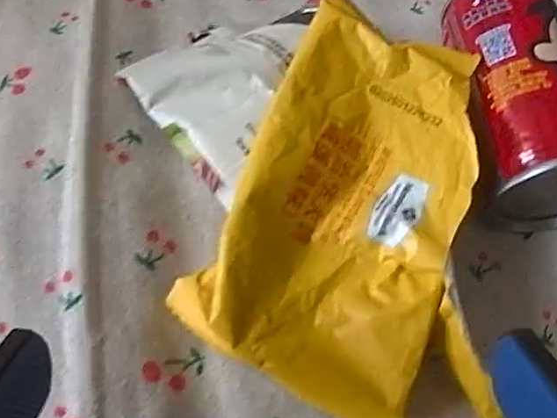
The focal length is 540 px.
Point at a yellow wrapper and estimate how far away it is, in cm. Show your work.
Location: (323, 284)
Opposite edges: (250, 156), (447, 258)
Size in pixels = √((447 − 250)² + (258 − 156)²) = 222 px
Real size ≈ 6.2 cm
Distance from the camera = focal length × real size ÷ size in pixels = 540 × 6.2 ÷ 222 = 15.1 cm
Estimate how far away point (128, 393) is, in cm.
13.9
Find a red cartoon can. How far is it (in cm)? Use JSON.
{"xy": [553, 154], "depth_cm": 14.3}
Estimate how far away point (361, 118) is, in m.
0.163
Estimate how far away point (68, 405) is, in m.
0.134
